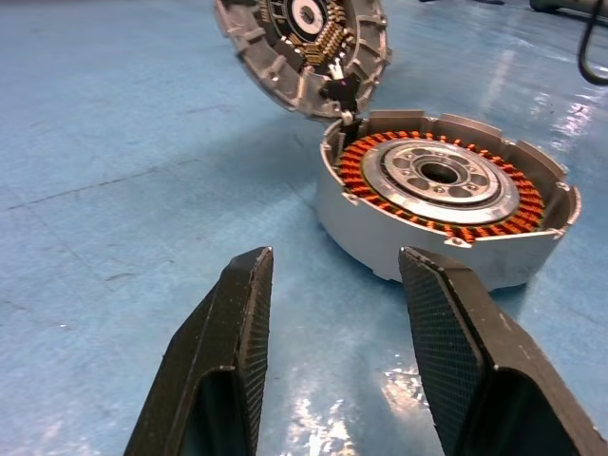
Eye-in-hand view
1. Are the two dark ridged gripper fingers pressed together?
No, there is a gap between the two fingers.
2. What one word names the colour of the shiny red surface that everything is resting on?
Blue
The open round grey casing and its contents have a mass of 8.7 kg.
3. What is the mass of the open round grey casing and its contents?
Their mass is 8.7 kg.
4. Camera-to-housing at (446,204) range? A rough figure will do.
Looks like 0.13 meters.
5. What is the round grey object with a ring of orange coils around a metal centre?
It looks like an opened electric motor.
